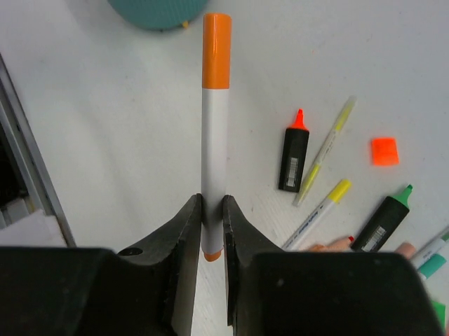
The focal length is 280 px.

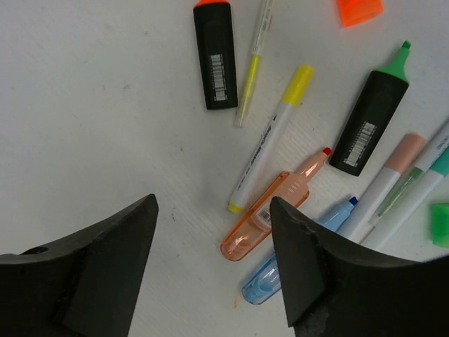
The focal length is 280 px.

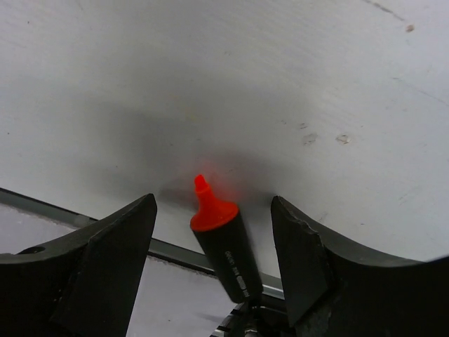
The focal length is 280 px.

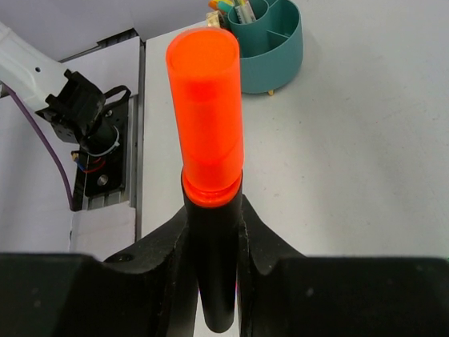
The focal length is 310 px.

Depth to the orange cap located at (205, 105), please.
6.2 cm
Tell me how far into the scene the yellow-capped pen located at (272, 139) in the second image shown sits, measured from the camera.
20.8 cm
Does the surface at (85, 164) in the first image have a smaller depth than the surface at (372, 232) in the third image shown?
no
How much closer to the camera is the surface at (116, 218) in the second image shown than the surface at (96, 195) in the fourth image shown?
41.1 cm
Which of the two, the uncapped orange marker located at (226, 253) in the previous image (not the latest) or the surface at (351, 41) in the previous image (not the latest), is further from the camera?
the uncapped orange marker located at (226, 253) in the previous image (not the latest)
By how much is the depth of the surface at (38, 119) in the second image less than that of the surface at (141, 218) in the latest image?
24.6 cm
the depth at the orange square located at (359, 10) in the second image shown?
18.8 cm
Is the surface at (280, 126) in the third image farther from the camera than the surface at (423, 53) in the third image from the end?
no
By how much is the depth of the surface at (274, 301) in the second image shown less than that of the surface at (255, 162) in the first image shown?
9.8 cm
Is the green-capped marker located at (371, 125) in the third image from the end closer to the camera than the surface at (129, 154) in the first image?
yes
